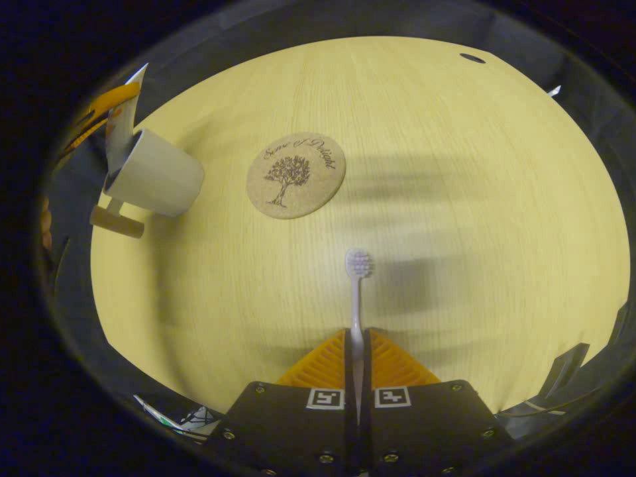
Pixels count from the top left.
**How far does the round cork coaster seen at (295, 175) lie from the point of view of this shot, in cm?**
33.0 cm.

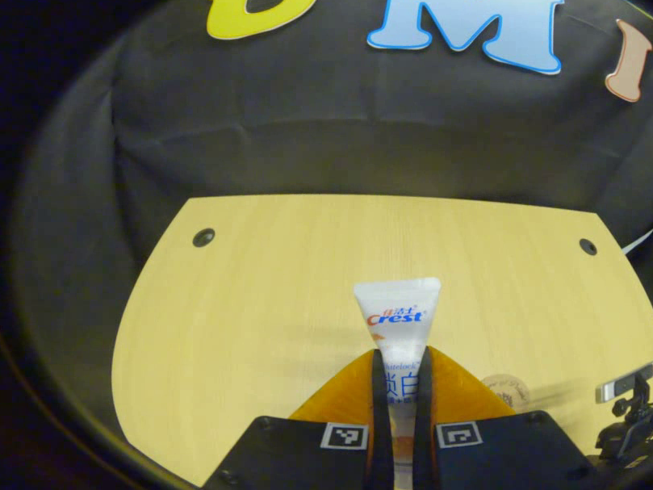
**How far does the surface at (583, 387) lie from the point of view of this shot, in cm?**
19.0 cm.

